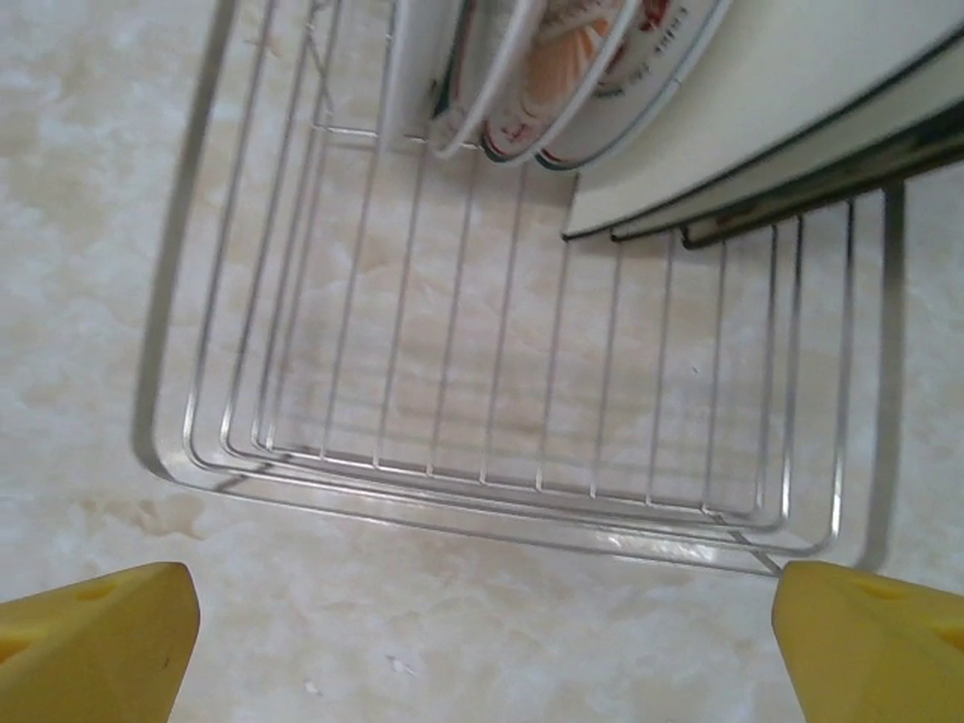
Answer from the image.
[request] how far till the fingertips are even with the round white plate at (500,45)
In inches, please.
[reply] Around 8 in to go.
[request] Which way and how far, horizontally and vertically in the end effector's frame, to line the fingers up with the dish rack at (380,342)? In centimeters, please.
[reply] Aligning the claw with the dish rack at (380,342) in the gripper's frame takes 6 cm left and 7 cm down.
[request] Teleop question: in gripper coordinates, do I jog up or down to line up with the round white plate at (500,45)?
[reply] For pointing at the round white plate at (500,45), the required vertical shift in the gripper's own frame is up.
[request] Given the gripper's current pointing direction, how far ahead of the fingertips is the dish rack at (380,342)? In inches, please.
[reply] The dish rack at (380,342): 10 in.
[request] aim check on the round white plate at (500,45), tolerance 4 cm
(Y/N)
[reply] N
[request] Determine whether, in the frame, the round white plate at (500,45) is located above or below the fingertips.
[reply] In the frame, the round white plate at (500,45) is above the fingertips.
